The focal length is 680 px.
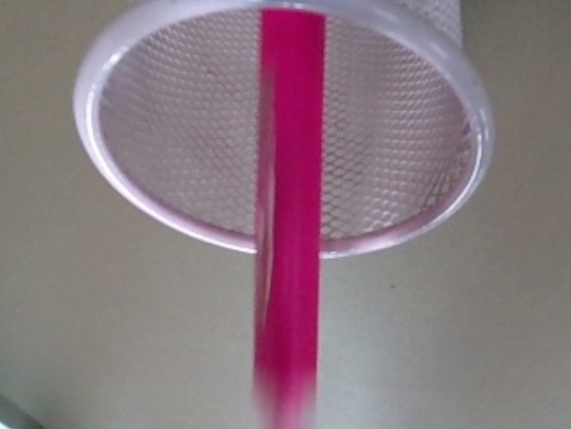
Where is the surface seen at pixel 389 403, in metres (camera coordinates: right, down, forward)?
(0.092, 0.167, 0.586)

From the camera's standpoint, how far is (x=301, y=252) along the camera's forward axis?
5.24 inches

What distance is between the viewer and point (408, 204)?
174 millimetres

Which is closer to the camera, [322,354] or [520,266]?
[520,266]

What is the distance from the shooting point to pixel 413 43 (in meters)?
0.115

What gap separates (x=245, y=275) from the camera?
15.66 inches

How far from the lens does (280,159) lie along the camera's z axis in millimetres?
131

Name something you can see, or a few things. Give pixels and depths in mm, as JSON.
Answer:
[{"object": "pink cup", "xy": [281, 113], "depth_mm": 129}]

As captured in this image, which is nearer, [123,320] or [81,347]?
[123,320]

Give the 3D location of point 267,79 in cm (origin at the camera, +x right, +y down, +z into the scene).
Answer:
(-0.3, -2.5, 13.1)

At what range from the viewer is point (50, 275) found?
417 mm

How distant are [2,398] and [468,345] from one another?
44.8 cm

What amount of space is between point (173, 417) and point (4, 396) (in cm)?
16.0

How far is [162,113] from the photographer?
17.4cm

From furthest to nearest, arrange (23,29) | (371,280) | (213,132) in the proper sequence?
(371,280) → (23,29) → (213,132)

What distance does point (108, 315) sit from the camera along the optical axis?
0.464 m

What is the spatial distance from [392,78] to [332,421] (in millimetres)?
512

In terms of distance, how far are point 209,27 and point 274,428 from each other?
0.113 m
